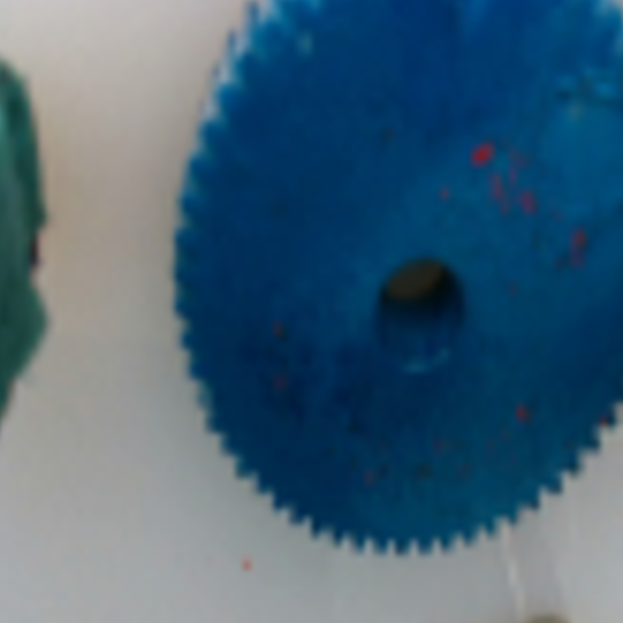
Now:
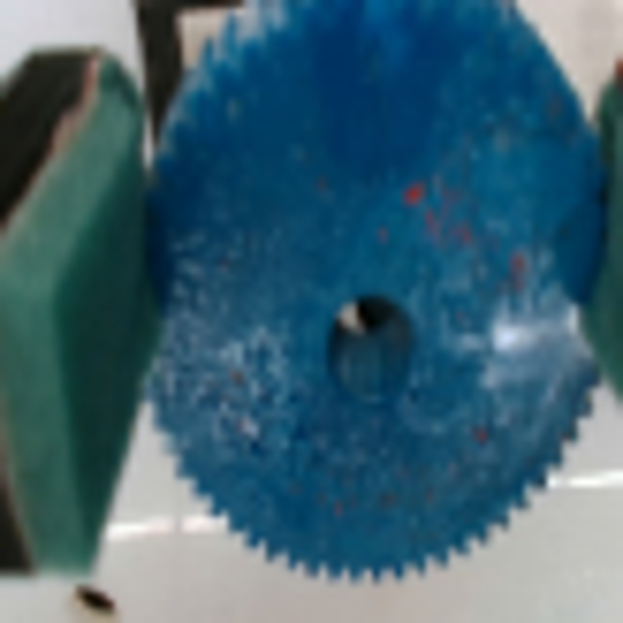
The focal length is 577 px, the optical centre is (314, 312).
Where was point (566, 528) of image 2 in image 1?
out of view
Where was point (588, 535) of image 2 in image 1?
out of view
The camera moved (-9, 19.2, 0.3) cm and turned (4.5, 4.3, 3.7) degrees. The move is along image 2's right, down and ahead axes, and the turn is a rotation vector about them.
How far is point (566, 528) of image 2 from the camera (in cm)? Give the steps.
In image 1: out of view, so can't triangulate
Depth ≈ 38.9 cm
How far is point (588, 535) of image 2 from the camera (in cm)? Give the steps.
In image 1: out of view, so can't triangulate
Depth ≈ 39.0 cm
